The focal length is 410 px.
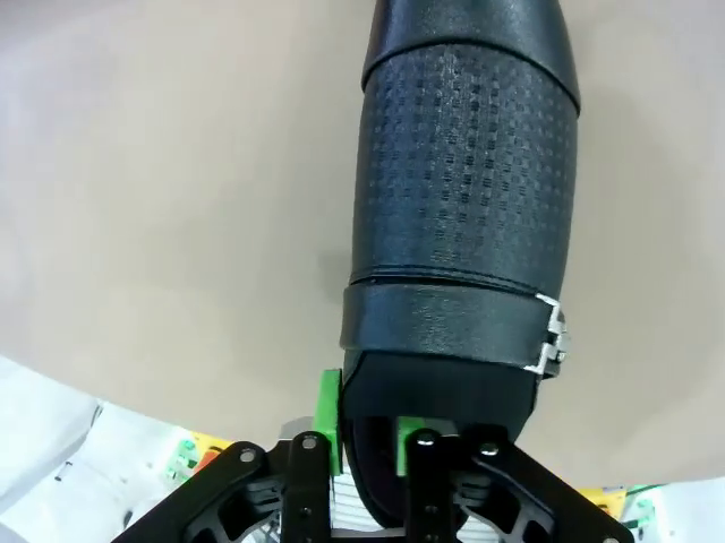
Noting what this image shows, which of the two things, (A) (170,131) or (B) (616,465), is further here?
(B) (616,465)

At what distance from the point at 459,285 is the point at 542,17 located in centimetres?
9.7

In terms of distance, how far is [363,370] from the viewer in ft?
0.385

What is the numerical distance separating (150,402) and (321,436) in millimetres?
279

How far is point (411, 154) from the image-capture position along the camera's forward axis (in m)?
0.118

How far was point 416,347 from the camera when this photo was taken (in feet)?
0.364

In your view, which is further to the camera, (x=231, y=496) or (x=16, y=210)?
(x=16, y=210)

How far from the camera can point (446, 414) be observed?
0.110 metres

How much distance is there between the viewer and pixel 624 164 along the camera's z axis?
15.7 cm

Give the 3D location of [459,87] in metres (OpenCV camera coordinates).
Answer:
(0.029, -0.058, 0.112)

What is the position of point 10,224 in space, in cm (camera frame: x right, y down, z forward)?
(-29.9, -4.7, 25.5)

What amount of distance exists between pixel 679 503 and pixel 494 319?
54.1cm

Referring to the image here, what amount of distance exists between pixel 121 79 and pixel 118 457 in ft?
1.542

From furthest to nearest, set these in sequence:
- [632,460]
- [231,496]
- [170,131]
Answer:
[632,460] → [170,131] → [231,496]

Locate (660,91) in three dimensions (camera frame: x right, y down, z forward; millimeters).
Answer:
(134, -85, 135)

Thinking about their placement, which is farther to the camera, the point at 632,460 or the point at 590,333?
the point at 632,460

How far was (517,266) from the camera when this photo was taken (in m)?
0.116

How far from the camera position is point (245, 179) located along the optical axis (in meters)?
0.199

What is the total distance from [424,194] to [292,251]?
0.111 meters

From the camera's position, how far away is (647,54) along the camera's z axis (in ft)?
0.425

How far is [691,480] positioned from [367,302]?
1.183 feet

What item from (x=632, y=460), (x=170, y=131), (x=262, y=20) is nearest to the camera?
(x=262, y=20)

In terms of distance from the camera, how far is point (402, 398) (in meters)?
0.113
